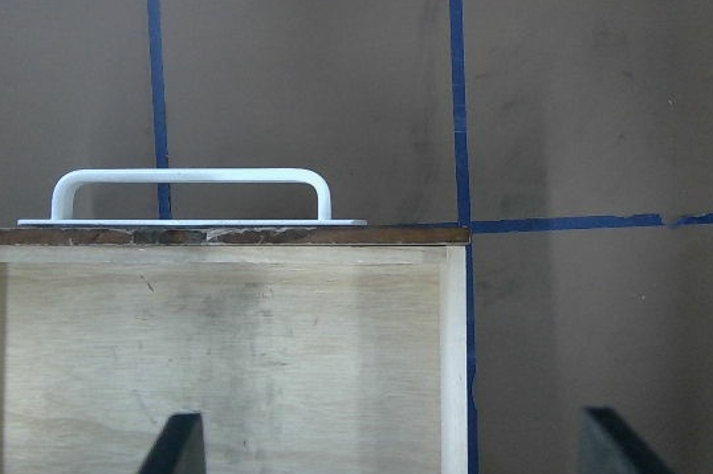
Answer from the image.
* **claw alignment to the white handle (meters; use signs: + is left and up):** (0.17, 0.05)
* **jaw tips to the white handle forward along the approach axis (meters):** 0.21
